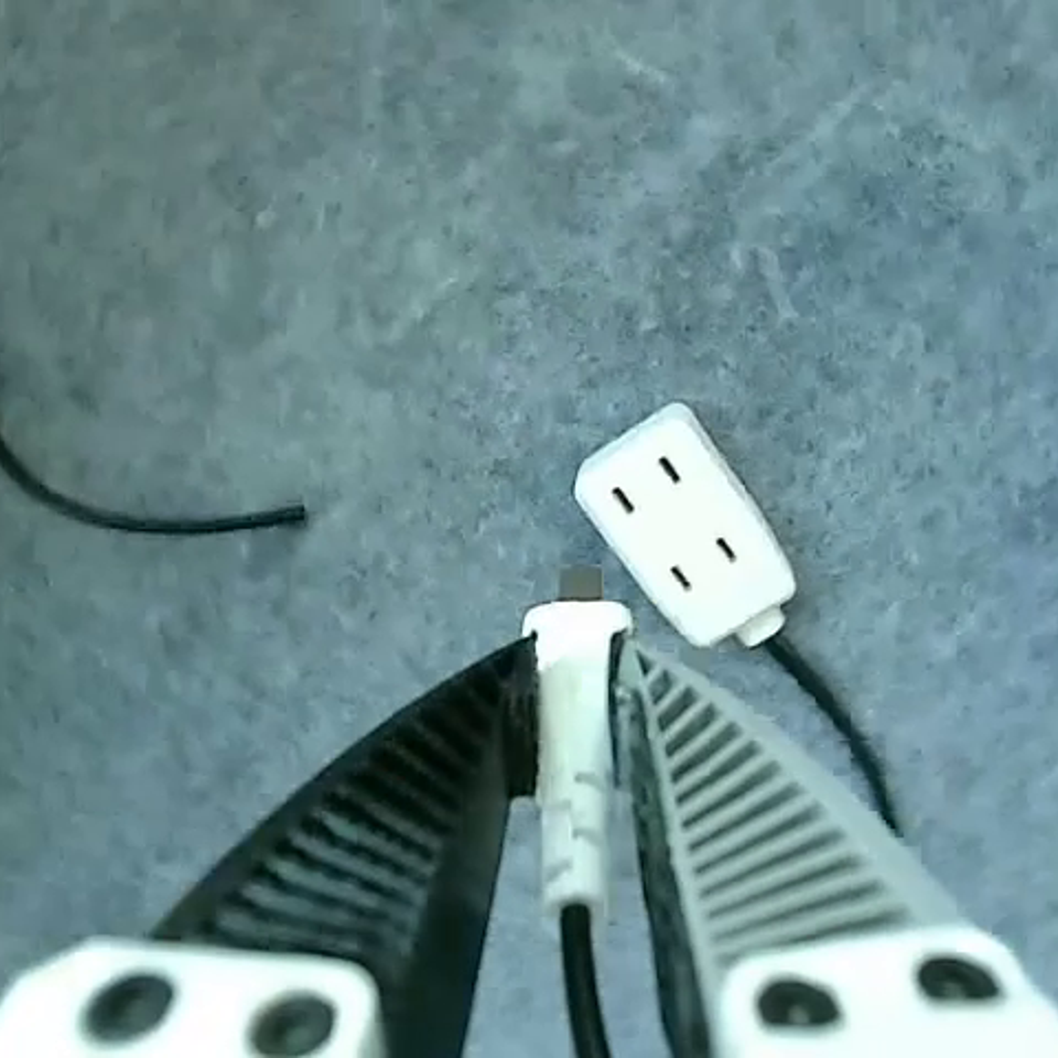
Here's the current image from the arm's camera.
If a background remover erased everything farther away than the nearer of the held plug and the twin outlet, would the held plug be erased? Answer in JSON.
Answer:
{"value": "no"}
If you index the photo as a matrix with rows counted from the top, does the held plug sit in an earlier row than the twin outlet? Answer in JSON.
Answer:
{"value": "no"}
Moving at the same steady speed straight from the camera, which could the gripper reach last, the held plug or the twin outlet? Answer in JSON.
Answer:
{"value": "the twin outlet"}
